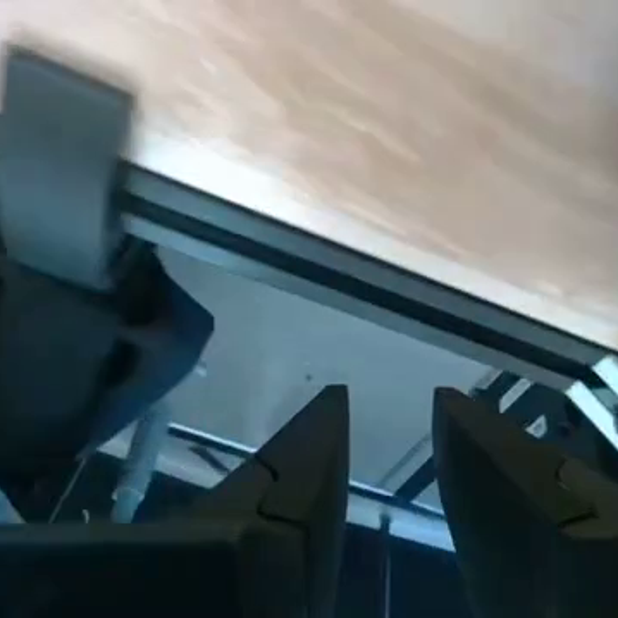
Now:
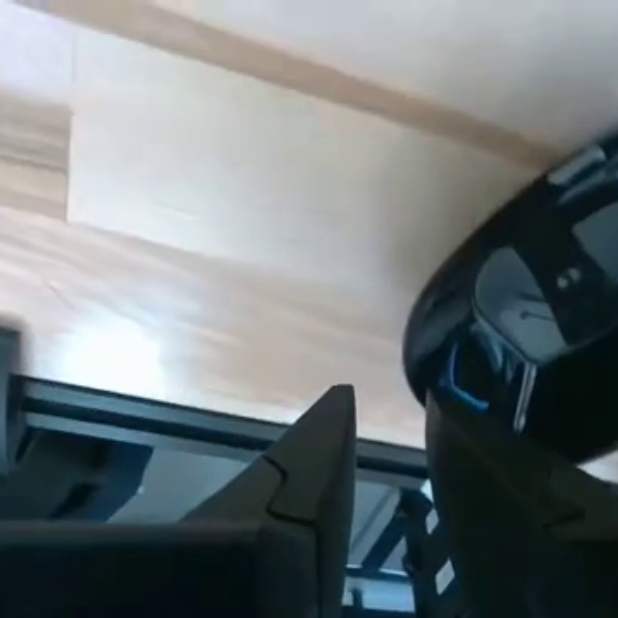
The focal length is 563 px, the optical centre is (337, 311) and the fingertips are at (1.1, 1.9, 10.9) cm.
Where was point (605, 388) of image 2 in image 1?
out of view
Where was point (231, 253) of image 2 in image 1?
[435, 11]
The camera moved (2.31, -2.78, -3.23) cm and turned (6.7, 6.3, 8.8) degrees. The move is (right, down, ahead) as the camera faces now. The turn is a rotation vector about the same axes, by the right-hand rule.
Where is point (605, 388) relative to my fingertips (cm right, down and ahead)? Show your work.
Match in image 1: out of view, so can't triangulate
Estimated depth ≈ 12.5 cm
Right of the camera = (x - centre x) · depth / focal length = (605 - 337) · 12.5 / 563 = 6.0 cm
Down from the camera = (y - centre y) · depth / focal length = (388 - 311) · 12.5 / 563 = 1.7 cm
Offset = (right, down, depth) - fingertips = (6.0, 1.7, 12.5) - (1.1, 1.9, 10.9) = (4.9, -0.2, 1.6) cm
Between the fingers? no
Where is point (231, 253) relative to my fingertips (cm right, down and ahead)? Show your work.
Match in image 1: (435, 11)
Lens distortion: small
Corrected for the turn = (435, 11) rotated by (-6.7, -6.3, -8.8) degrees = (330, 87)
Shift in y = 87 - 253 = -166 px
Pixels from centre = 87 - 311 = -224 px
Depth = (focal length · move down - pixels from centre · move ahead) / shift = (563 · (-2.78) - (-224) · (-3.23)) / (-166) = (-1565.14 - 723.52) / (-166) = -2288.66 / (-166) = 13.8 cm
Right of the camera = (x - centre x) · depth / focal length = (231 - 337) · 13.8 / 563 = -2.6 cm
Down from the camera = (y - centre y) · depth / focal length = (253 - 311) · 13.8 / 563 = -1.4 cm
Offset = (right, down, depth) - fingertips = (-2.6, -1.4, 13.8) - (1.1, 1.9, 10.9) = (-3.7, -3.3, 2.9) cm
Between the fingers? no
